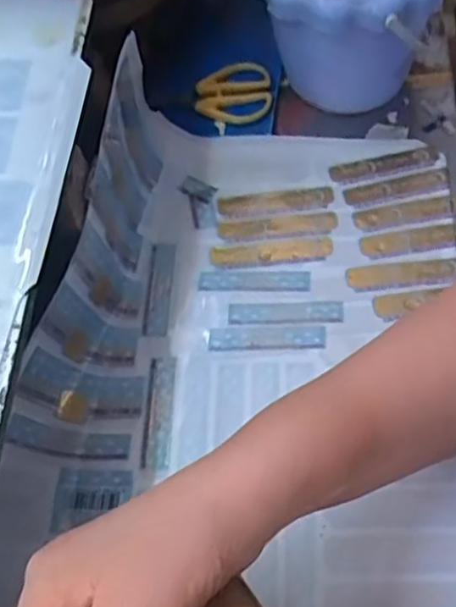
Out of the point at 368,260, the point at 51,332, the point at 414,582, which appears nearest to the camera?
the point at 414,582

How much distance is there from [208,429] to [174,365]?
5.7 centimetres

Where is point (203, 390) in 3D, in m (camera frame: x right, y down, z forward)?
(-0.016, 0.061, 0.451)

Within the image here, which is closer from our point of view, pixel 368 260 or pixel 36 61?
pixel 36 61

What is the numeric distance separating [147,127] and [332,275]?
18.4cm

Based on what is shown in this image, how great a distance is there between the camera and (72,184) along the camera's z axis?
421 mm

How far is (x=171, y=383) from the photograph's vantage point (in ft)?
1.50

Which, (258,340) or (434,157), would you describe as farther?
(434,157)

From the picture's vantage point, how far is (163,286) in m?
0.51

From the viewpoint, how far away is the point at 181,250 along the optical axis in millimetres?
524

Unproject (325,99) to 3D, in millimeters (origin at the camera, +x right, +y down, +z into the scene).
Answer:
(84, -169, 582)

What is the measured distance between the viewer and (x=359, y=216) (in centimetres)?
52.2

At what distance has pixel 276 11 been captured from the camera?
1.661 feet

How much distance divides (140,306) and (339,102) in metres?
0.25

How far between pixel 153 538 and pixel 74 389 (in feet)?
0.77

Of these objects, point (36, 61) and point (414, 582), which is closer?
point (414, 582)

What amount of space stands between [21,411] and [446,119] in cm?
40.9

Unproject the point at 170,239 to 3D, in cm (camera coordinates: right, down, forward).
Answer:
(-4.2, -4.7, 53.2)

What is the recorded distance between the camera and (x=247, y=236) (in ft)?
1.71

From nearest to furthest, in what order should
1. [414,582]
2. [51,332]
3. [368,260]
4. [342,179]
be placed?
[414,582] < [51,332] < [368,260] < [342,179]

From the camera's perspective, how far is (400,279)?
1.582 feet

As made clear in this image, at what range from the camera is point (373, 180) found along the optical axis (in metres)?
0.54

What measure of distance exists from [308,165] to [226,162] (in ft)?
0.22
